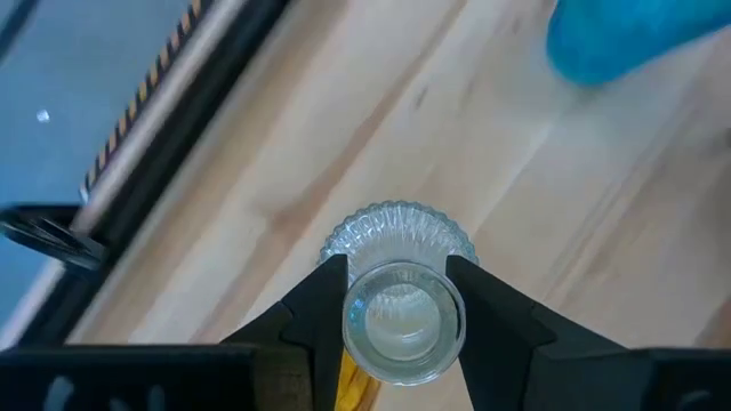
1. quick check: the surface at (21, 82) or the surface at (576, 77) closer to cam? Answer in a sentence.
In the comparison between the surface at (21, 82) and the surface at (576, 77), the closer to the camera is the surface at (576, 77).
2. Measure the surface at (576, 77) to the surface at (73, 130), straight line. [millimetres] Answer in a sentence.
Going straight from the surface at (576, 77) to the surface at (73, 130) covers 1082 mm.
3. Compute the depth of the surface at (73, 130) in camera coordinates. [millimetres] Answer in a sentence.
Along the camera's viewing axis, the surface at (73, 130) is 890 mm out.
4. The surface at (21, 82) to the surface at (552, 73), how far (millimetres)? Answer in a sentence.
Measured in 3D, the distance from the surface at (21, 82) to the surface at (552, 73) is 1222 mm.
5. Could you figure out which of the surface at (697, 186) and the surface at (647, 49) is farther away? Answer in a sentence.
Out of the surface at (697, 186) and the surface at (647, 49), the one further from the camera is the surface at (697, 186).
6. Give the depth of the surface at (552, 73) relative to the camera. [millimetres] Answer in a sentence.
The distance from the camera to the surface at (552, 73) is 225 mm.
7. Could you work out the distance between the surface at (647, 49) and the surface at (667, 168) (millimetres)? Answer in a sentence.
The surface at (647, 49) and the surface at (667, 168) sit about 86 mm from each other.
8. what depth is the surface at (667, 168) at
[millimetres] Answer in a sentence.
The picture puts the surface at (667, 168) at a depth of 216 mm.
